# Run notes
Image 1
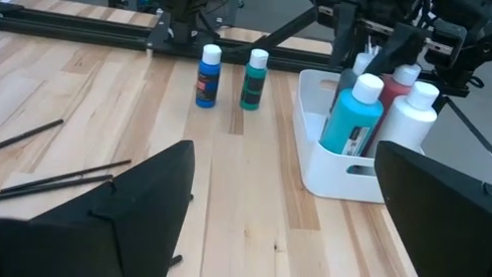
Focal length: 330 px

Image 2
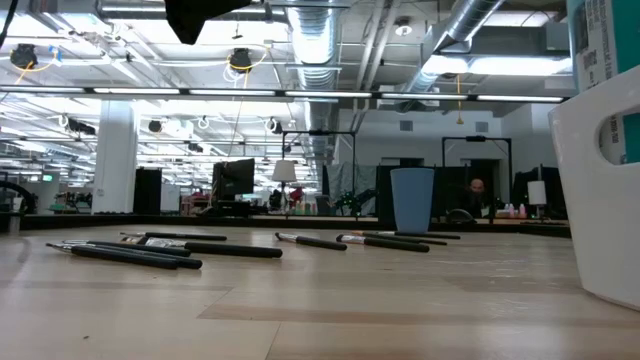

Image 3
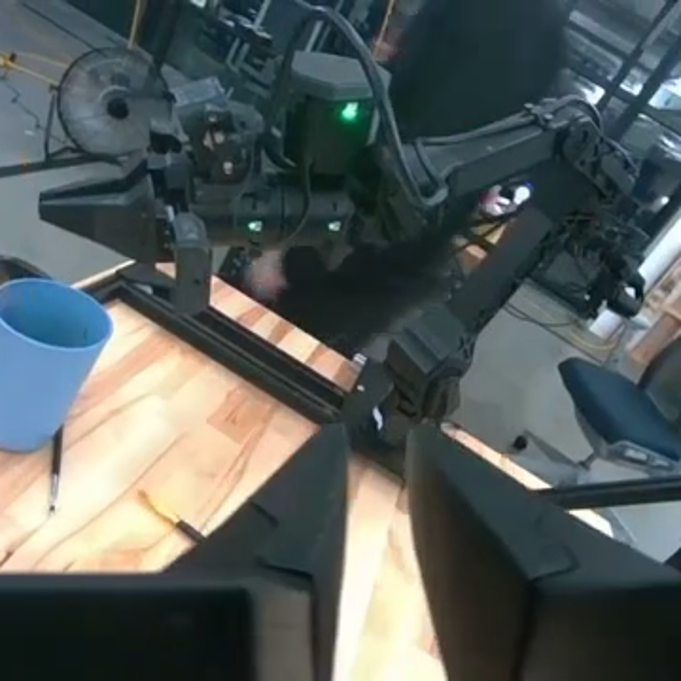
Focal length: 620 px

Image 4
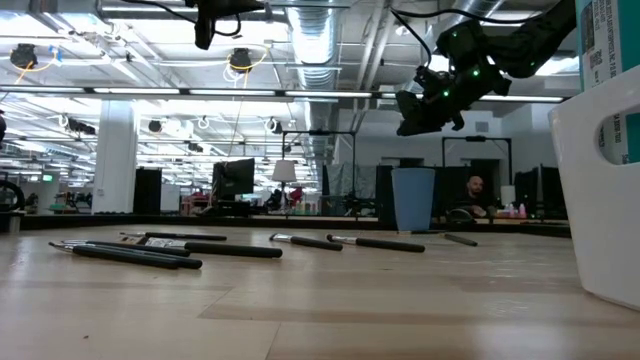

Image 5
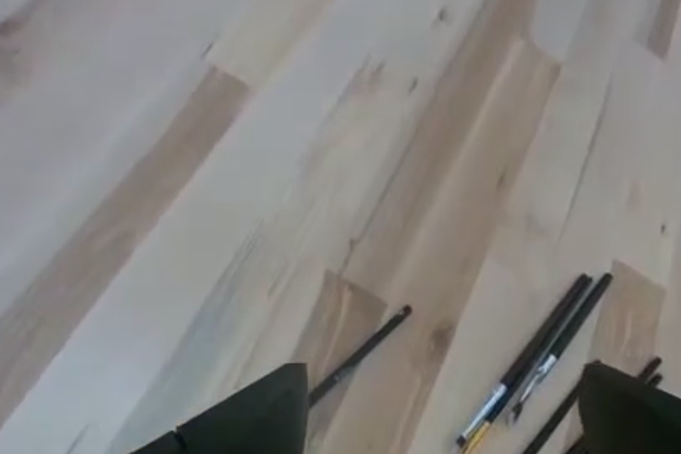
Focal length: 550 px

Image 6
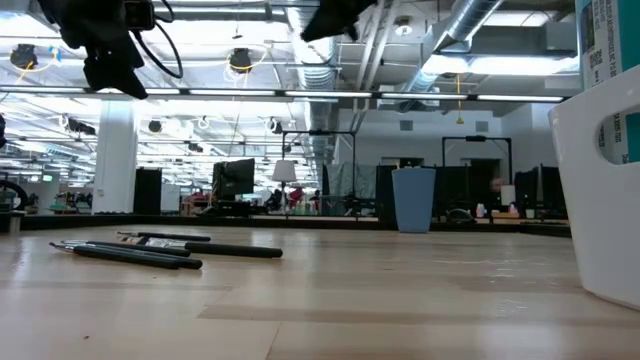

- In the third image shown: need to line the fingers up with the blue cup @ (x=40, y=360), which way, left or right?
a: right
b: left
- b
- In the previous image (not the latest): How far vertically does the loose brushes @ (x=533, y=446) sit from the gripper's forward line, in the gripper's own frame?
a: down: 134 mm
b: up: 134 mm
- a
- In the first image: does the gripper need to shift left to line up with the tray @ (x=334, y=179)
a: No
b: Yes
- a
